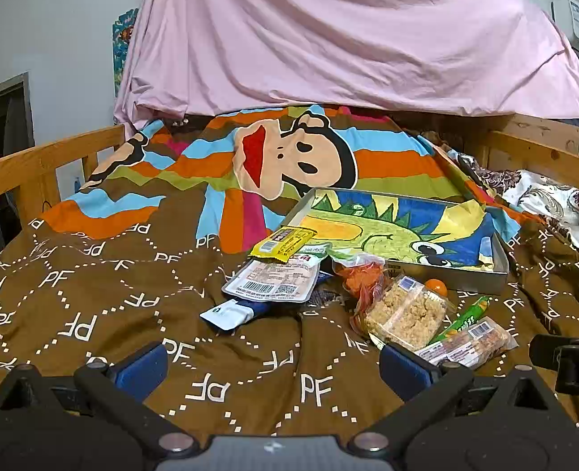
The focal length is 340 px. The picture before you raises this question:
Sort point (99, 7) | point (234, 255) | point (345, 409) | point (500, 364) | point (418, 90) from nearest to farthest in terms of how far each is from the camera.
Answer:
point (345, 409) → point (500, 364) → point (234, 255) → point (418, 90) → point (99, 7)

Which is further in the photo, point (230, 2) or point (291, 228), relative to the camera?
point (230, 2)

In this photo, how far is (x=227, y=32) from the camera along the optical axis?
940 mm

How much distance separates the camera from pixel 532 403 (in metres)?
0.07

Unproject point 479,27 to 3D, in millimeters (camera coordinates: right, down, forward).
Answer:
(567, -632, 725)

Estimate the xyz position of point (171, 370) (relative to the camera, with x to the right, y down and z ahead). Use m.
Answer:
(-0.100, 0.113, 0.252)

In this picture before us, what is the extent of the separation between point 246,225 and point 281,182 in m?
0.17

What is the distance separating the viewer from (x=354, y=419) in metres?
0.22

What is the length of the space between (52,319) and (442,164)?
83.6 centimetres

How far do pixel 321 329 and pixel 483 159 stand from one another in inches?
36.54

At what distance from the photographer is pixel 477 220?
559 millimetres

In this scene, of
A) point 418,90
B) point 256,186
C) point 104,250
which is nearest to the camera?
point 104,250

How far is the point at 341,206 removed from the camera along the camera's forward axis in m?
0.67

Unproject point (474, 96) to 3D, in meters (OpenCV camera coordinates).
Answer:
(0.546, -0.419, 0.810)

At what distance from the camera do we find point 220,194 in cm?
63.1

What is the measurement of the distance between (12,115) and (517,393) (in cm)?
183.6

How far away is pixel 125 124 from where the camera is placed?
2.904 feet

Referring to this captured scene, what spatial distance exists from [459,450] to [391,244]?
20.05 inches

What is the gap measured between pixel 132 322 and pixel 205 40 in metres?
1.01

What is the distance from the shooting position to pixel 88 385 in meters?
0.07

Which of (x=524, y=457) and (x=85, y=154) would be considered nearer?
(x=524, y=457)

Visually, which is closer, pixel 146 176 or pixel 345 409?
pixel 345 409

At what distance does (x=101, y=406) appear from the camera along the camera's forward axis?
0.07m
